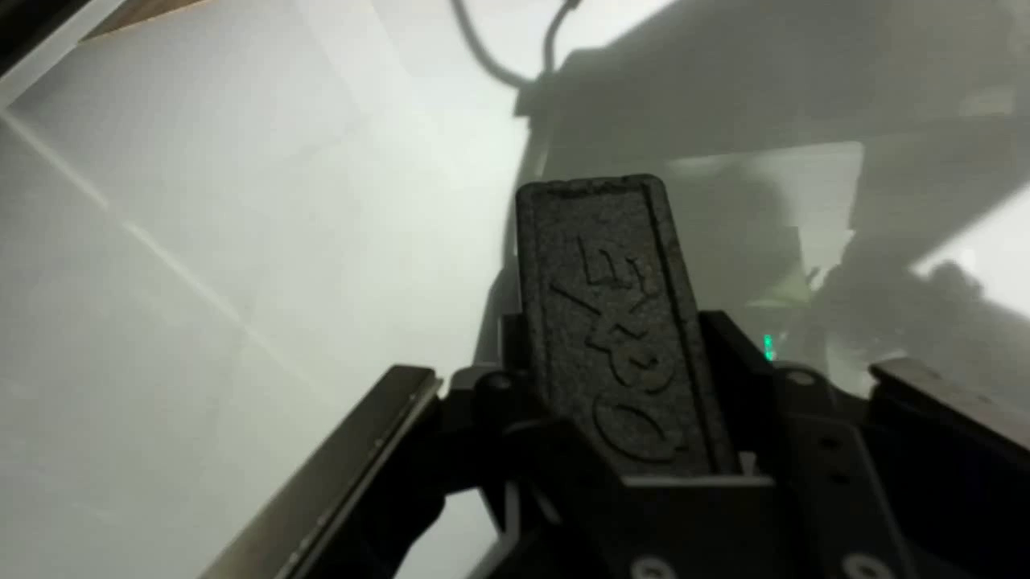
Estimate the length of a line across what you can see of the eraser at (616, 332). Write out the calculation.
True size ≈ 4.6 cm
Opposite edges: (530, 356), (696, 312)
Apparent size = √((696 - 530)² + (356 - 312)²) = 172 px
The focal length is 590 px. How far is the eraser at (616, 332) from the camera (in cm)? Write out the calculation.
Depth = focal length × true size / apparent size = 590 × 4.6 / 172 = 15.8 cm
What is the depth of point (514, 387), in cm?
12.1
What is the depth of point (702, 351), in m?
0.152
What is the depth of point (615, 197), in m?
0.179
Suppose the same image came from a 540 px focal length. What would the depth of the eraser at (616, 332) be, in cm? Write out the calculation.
Depth = focal length × true size / apparent size = 540 × 4.6 / 172 = 14.4 cm
